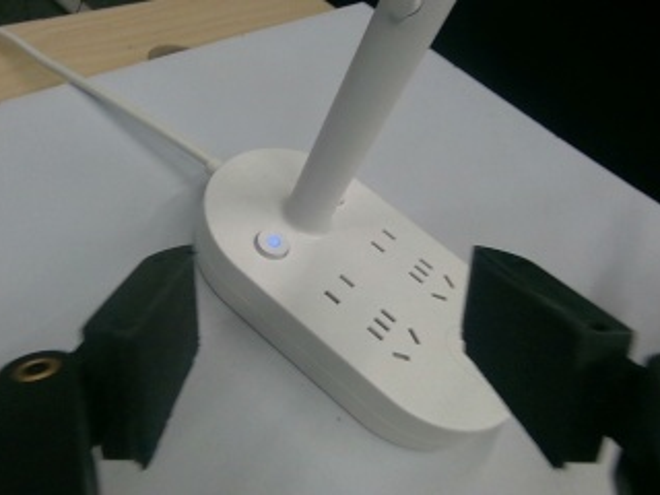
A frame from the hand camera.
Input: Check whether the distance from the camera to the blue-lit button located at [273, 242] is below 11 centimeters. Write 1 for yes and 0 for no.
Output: 0
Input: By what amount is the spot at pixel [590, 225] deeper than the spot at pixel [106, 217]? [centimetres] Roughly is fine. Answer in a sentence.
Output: The gap is 17 centimeters.
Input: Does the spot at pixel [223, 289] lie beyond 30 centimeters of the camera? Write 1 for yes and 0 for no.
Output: 0
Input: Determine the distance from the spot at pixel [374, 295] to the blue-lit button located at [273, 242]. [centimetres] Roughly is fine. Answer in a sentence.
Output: My estimate is 5 centimeters.
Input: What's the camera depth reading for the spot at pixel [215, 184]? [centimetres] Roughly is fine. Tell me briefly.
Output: Somewhere near 21 centimeters.
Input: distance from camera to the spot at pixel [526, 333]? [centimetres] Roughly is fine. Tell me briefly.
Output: Close to 8 centimeters.
